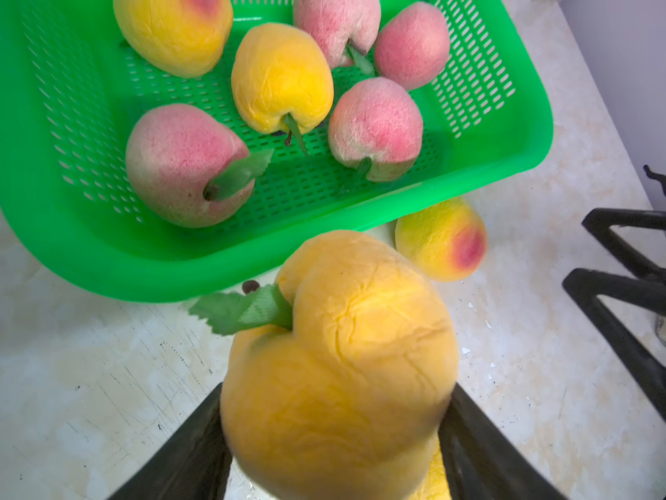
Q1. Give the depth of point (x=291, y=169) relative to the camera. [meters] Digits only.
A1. 0.248

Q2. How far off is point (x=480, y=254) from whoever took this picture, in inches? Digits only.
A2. 8.8

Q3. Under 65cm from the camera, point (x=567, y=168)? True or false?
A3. true

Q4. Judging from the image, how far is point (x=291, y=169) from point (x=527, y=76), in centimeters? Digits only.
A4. 23.0

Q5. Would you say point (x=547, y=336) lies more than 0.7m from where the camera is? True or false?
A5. false

